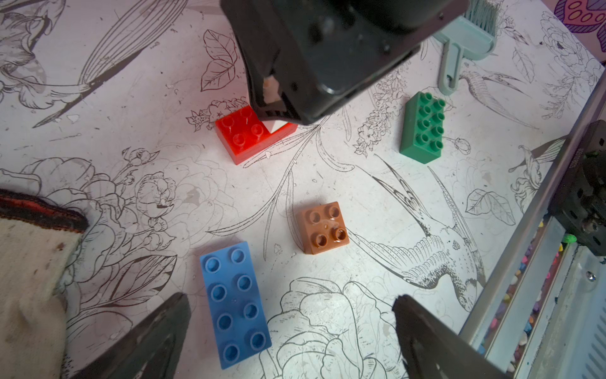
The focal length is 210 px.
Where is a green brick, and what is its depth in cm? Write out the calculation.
Position in the image: (421, 145)
Edge pixels: (419, 162), (428, 93)
Size in pixels = sqrt((428 - 419)^2 + (162 - 93)^2) = 70 px
Real size ≈ 7.2 cm
Depth = focal length * real size / size in pixels = 210 * 7.2 / 70 = 21.6 cm
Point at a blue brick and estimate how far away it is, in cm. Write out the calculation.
Position in the image: (228, 270)
Edge pixels: (210, 310), (260, 299)
Size in pixels = sqrt((260 - 210)^2 + (310 - 299)^2) = 51 px
Real size ≈ 3.2 cm
Depth = focal length * real size / size in pixels = 210 * 3.2 / 51 = 13.2 cm
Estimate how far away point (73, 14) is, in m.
0.184
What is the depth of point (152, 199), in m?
0.161
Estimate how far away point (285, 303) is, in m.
0.164
